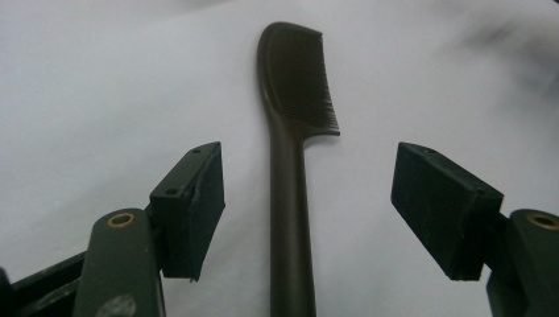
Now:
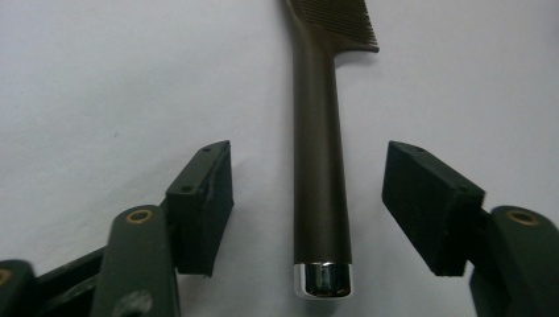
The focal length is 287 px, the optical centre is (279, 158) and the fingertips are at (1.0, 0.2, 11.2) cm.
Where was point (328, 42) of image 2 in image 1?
[298, 130]
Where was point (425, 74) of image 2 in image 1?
[378, 151]
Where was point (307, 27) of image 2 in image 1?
[281, 117]
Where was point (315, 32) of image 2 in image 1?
[288, 122]
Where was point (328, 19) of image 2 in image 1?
[298, 109]
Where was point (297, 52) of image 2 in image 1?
[273, 138]
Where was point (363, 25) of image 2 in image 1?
[327, 112]
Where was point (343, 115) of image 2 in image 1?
[310, 190]
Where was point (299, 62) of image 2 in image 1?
[274, 149]
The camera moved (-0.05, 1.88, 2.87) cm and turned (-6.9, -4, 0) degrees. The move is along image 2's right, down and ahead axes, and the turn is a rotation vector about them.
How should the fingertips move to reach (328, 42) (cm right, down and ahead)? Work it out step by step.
Match in image 1: (298, 130)
Lens distortion: small
Corrected for the turn = (298, 130) rotated by (6.9, 4, 0) degrees = (319, 94)
Disparity in y = 94 − 42 = 52 px
Pixels from centre = 94 − 158 = -64 px
Depth = (focal length × move down − pixels from centre × move ahead) / disparity = (287 × 1.88 − (-64) × 2.87) / 52 = (539.56 − (-183.68)) / 52 = 723.24 / 52 = 13.9 cm
Right of the camera = (x − centre x) × depth / focal length = (328 − 279) × 13.9 / 287 = 2.4 cm
Down from the camera = (y − centre y) × depth / focal length = (42 − 158) × 13.9 / 287 = -5.6 cm
Offset = (right, down, depth) − fingertips = (2.4, -5.6, 13.9) − (1.0, 0.2, 11.2) = (1.4, -5.8, 2.7) cm
Is that point where the fingertips would close? no
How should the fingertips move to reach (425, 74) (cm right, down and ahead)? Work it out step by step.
Match in image 1: (378, 151)
Lens distortion: small
Corrected for the turn = (378, 151) rotated by (6.9, 4, 0) degrees = (402, 115)
Disparity in y = 115 − 74 = 41 px
Pixels from centre = 115 − 158 = -43 px
Depth = (focal length × move down − pixels from centre × move ahead) / disparity = (287 × 1.88 − (-43) × 2.87) / 41 = (539.56 − (-123.41)) / 41 = 662.97 / 41 = 16.2 cm
Right of the camera = (x − centre x) × depth / focal length = (425 − 279) × 16.2 / 287 = 8.2 cm
Down from the camera = (y − centre y) × depth / focal length = (74 − 158) × 16.2 / 287 = -4.7 cm
Offset = (right, down, depth) − fingertips = (8.2, -4.7, 16.2) − (1.0, 0.2, 11.2) = (7.2, -4.9, 5.0) cm
Is that point where the fingertips would close? no
